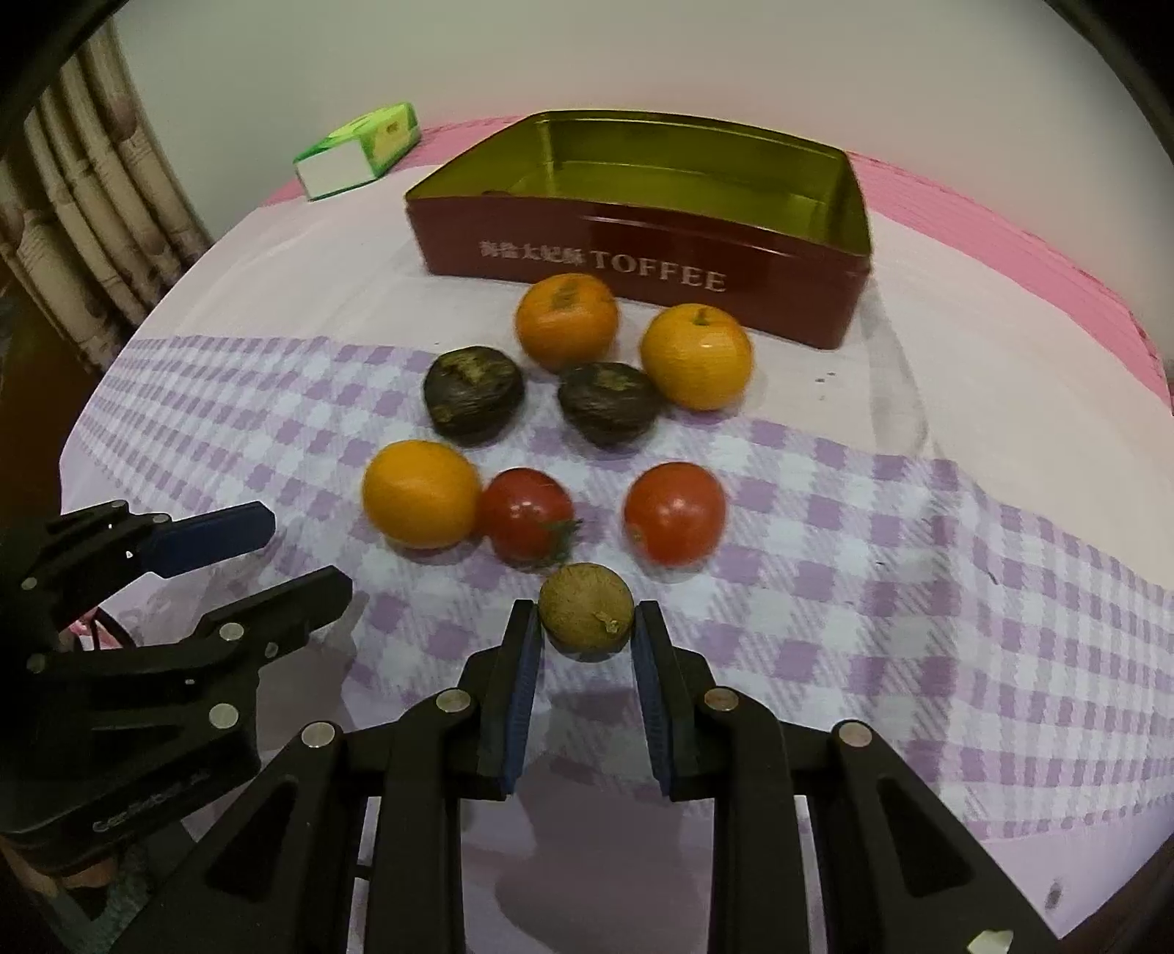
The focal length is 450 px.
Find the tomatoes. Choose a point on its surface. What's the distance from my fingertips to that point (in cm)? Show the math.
Where the fingertips would meet: pixel (587, 622), depth ~ 12.9 cm
Tomatoes: pixel (527, 516), depth ~ 13.0 cm
Forward = object depth - fingertip depth = 13.0 - 12.9 = 0.1 cm
Right of the fingertips ~ -1.7 cm
Down from the fingertips ~ -3.1 cm
Straight-line distance = sqrt(forward**2 + right**2 + down**2) = sqrt(0.1**2 + (-1.7)**2 + (-3.1)**2) = 3.5 cm
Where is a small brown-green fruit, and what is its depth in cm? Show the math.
Location: (585, 611)
Opposite edges: (586, 562), (586, 661)
Apparent span = 661 - 562 = 99 px
Actual span ~ 2.7 cm
Distance from the camera = focal length * actual span / apparent span = 450 * 2.7 / 99 = 12.3 cm
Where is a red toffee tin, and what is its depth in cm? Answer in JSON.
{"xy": [646, 257], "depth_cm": 17.8}
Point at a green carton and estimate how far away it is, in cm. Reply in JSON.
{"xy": [360, 151], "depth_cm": 31.5}
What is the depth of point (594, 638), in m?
0.112
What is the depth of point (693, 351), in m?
0.145
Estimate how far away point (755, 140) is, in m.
0.228
